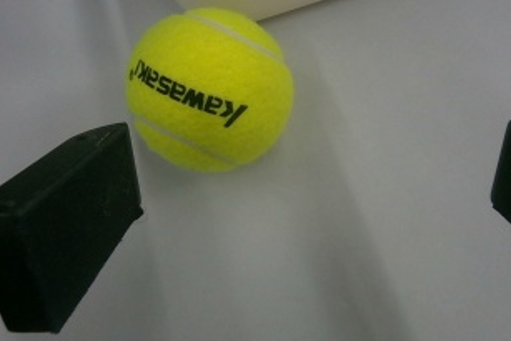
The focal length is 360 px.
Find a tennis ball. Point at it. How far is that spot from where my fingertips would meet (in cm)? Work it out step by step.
Where the fingertips would meet: at (317, 162), depth ≈ 11.2 cm
Tennis ball: at (210, 90), depth ≈ 12.2 cm
Forward = object depth - fingertip depth = 12.2 - 11.2 = 1.0 cm
Right of the fingertips ≈ -3.5 cm
Down from the fingertips ≈ -2.4 cm
Distance = sqrt(forward^2 + right^2 + down^2) = sqrt(1.0^2 + (-3.5)^2 + (-2.4)^2) = 4.4 cm
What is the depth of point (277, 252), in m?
0.160
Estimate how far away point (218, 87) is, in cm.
12.2
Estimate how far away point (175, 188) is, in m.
0.171
